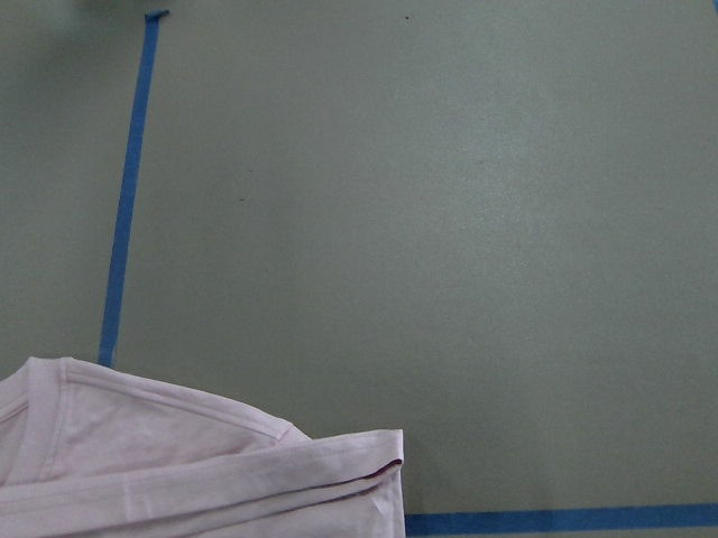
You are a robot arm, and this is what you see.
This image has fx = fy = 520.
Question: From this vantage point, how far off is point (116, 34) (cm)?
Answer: about 38.3 cm

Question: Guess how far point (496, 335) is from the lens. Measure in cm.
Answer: about 28.4 cm

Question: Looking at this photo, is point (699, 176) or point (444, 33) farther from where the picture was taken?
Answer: point (444, 33)

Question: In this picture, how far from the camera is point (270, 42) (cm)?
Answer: about 37.1 cm

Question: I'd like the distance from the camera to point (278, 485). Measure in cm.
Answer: about 26.3 cm

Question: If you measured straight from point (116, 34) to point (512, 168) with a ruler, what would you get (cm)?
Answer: about 30.3 cm

